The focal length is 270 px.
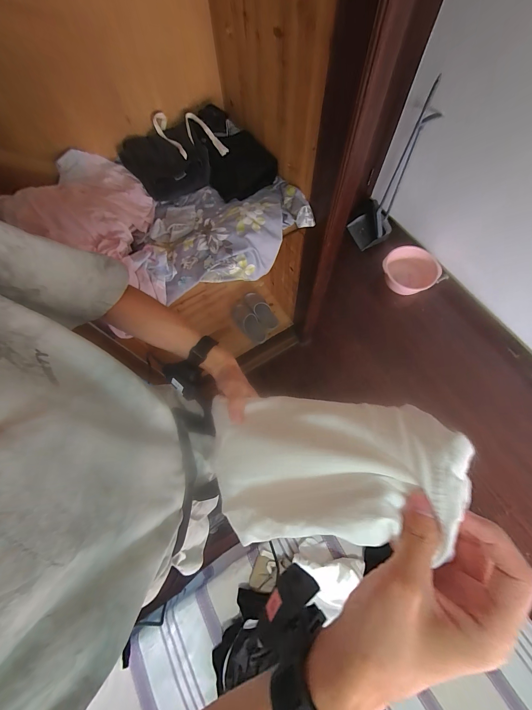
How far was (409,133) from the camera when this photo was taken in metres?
1.408

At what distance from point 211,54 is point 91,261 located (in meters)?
0.962

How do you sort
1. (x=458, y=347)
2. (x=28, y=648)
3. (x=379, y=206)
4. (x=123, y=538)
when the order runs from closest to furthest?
1. (x=28, y=648)
2. (x=123, y=538)
3. (x=458, y=347)
4. (x=379, y=206)

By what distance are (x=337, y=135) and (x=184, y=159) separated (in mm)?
459

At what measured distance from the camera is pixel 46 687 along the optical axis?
202 millimetres

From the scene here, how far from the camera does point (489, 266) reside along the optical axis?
1706 mm

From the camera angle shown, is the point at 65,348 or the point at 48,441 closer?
the point at 48,441

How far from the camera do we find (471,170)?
4.806 feet

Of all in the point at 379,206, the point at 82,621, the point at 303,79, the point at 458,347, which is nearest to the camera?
the point at 82,621

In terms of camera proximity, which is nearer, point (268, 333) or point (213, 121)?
point (213, 121)

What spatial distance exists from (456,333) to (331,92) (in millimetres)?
1382

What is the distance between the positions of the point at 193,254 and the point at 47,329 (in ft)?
2.033

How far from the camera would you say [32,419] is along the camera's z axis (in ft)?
0.734

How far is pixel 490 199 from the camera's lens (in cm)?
153.1

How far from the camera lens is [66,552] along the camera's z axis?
22.8 centimetres

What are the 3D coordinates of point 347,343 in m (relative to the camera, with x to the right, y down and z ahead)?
(0.517, -0.075, 1.735)

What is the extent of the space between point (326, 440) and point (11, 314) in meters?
0.312

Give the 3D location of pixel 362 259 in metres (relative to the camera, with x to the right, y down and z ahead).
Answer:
(0.644, -0.635, 1.817)

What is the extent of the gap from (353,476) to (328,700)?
0.137 meters

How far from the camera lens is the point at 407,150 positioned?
1.472 m

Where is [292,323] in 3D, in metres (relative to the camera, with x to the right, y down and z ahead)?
(0.145, -0.172, 1.507)

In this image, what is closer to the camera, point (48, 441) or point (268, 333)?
point (48, 441)

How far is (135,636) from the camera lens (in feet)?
2.807
